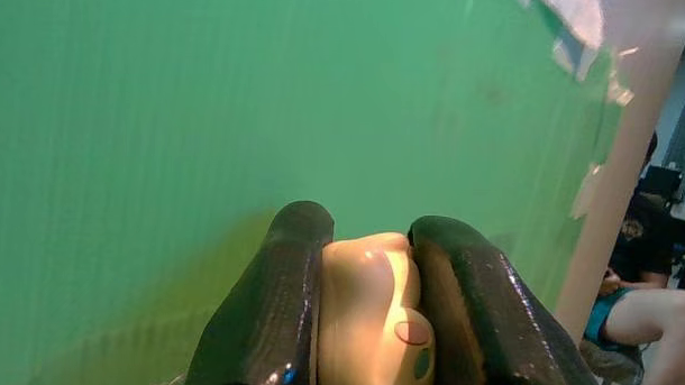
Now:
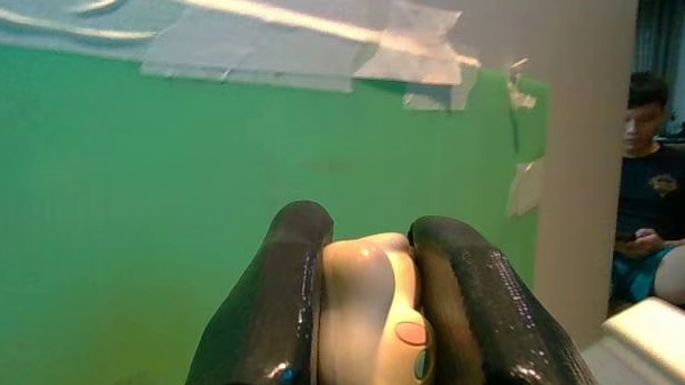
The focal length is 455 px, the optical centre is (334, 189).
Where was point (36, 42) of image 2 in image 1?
out of view
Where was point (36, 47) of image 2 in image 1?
out of view
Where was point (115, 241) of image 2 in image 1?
[286, 91]
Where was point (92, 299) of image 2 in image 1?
[239, 169]
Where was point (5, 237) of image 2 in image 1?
[162, 15]
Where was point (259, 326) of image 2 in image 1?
on the gripper
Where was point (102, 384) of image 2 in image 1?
[217, 304]
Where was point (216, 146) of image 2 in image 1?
[414, 8]
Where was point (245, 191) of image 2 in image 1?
[419, 86]
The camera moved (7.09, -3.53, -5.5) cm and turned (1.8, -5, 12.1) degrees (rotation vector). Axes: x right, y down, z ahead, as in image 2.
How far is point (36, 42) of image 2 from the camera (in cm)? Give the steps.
In image 1: out of view, so can't triangulate
Depth ≈ 13.4 cm
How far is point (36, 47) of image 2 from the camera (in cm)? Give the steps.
In image 1: out of view, so can't triangulate
Depth ≈ 13.5 cm
